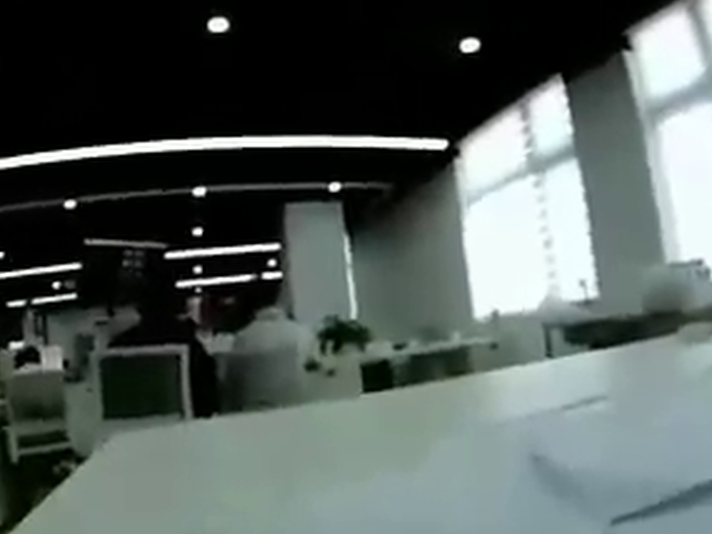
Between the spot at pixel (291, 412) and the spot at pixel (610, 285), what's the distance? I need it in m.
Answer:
2.85 m
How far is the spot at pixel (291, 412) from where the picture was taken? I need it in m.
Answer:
1.01 m
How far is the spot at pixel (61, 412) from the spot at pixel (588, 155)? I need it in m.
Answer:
3.99 m
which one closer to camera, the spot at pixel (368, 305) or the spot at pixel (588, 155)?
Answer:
the spot at pixel (588, 155)
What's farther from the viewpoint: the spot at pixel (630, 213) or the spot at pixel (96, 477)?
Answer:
the spot at pixel (630, 213)
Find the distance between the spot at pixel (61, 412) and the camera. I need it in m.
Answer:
3.03 m
